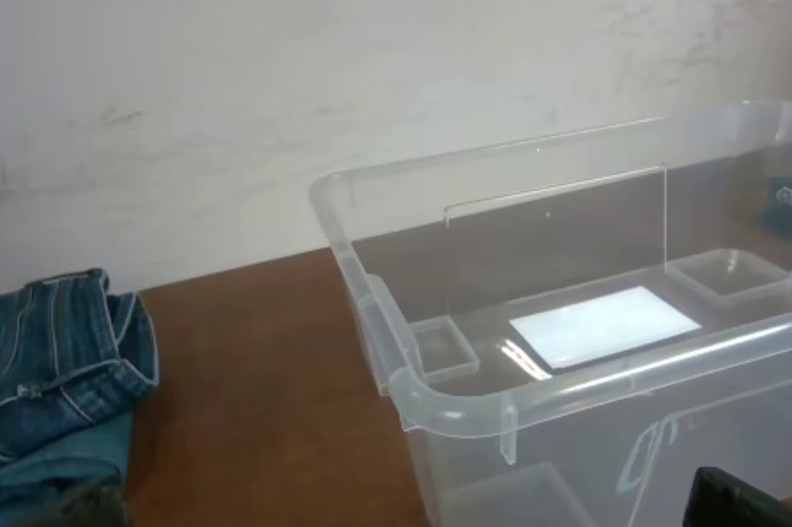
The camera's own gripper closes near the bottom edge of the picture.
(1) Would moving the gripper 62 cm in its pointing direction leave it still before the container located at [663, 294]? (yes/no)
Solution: No.
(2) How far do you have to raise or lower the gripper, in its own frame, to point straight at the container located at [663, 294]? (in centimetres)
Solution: 13.2 cm down.
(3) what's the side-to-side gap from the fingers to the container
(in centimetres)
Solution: 20.7 cm right.
